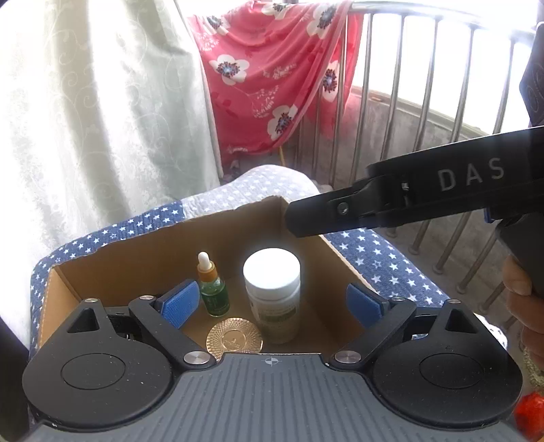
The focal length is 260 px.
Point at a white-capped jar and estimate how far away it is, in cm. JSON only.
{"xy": [271, 270], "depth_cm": 21.7}
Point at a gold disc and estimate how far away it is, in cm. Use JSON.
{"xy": [238, 335], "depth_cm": 23.0}
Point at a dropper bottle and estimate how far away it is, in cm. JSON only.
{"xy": [214, 293], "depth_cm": 26.2}
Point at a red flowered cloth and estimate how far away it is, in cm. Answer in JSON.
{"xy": [269, 55], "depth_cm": 107.7}
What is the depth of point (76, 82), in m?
0.495
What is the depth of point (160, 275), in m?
0.287
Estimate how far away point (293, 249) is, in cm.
31.1
